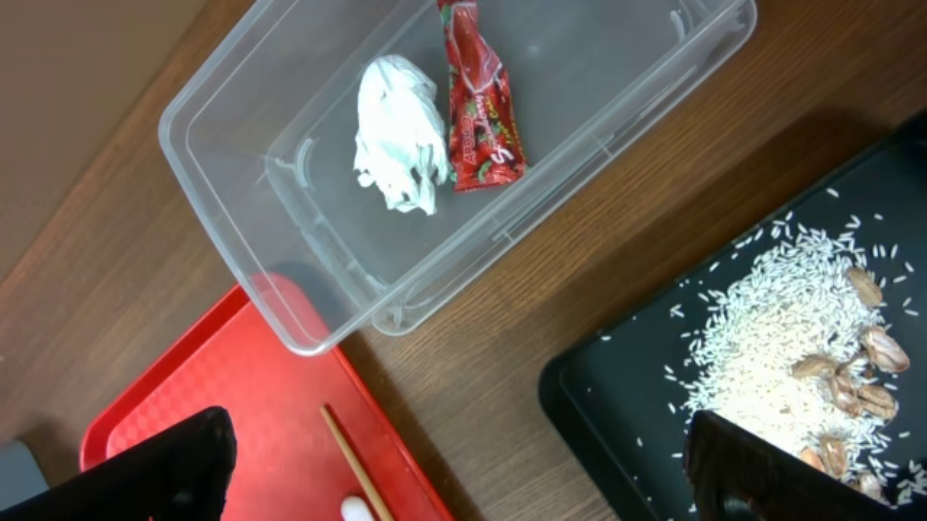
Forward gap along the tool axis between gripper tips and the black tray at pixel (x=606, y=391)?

0.171 m.

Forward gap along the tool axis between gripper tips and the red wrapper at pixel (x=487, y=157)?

0.239 m.

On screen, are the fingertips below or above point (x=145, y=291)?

Below.

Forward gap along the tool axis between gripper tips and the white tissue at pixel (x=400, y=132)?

0.254 m.

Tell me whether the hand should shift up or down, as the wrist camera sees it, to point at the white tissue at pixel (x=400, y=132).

Up.

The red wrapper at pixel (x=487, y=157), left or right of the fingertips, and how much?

Right: 0.017 m.

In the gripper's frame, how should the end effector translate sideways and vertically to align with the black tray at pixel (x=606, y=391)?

Right: 0.095 m and down: 0.134 m.

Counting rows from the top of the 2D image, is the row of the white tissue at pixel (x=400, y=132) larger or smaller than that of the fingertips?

Smaller.

